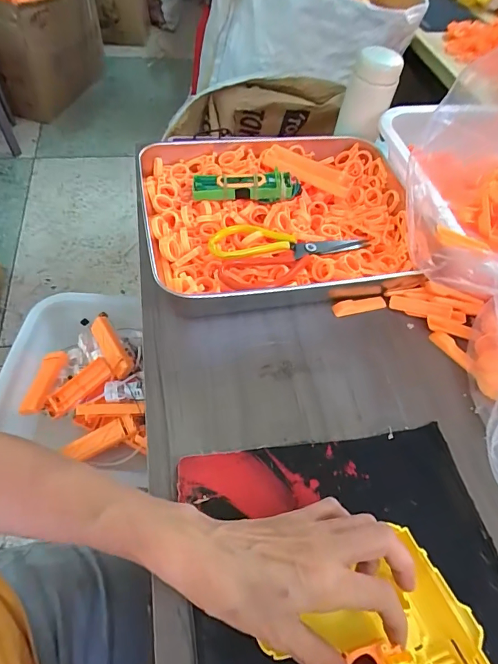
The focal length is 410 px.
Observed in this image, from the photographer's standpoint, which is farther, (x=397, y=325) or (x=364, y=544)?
(x=397, y=325)

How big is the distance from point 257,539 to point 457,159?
1.793ft

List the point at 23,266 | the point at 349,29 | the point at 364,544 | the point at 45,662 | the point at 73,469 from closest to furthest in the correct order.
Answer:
the point at 364,544 → the point at 73,469 → the point at 45,662 → the point at 349,29 → the point at 23,266

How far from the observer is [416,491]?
1.102ft

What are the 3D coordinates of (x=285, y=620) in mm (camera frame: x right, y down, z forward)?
(21, 163, 234)

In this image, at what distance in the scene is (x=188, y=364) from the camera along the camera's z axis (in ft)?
1.309

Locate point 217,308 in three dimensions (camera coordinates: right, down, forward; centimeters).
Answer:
(-3.2, -2.4, 41.7)

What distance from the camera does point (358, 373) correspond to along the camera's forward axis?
0.398 meters

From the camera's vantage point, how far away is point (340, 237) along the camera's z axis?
46.8cm

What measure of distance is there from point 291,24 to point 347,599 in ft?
3.182

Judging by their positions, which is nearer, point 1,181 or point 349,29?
point 349,29

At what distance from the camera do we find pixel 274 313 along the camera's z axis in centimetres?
43.2

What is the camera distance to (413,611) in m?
0.277

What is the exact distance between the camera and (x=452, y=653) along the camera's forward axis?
0.266m

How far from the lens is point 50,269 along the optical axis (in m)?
1.473

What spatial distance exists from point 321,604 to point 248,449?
0.128 meters

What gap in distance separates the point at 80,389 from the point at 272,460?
400 mm

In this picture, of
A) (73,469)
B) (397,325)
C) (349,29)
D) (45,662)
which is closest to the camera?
(73,469)

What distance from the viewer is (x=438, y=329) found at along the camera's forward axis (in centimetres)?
43.5

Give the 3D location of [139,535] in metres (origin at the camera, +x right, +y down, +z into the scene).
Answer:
(-0.066, 0.123, 0.250)

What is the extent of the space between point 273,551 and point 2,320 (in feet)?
4.347

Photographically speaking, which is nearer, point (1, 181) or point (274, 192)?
point (274, 192)

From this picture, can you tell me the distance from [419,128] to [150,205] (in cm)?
35.1
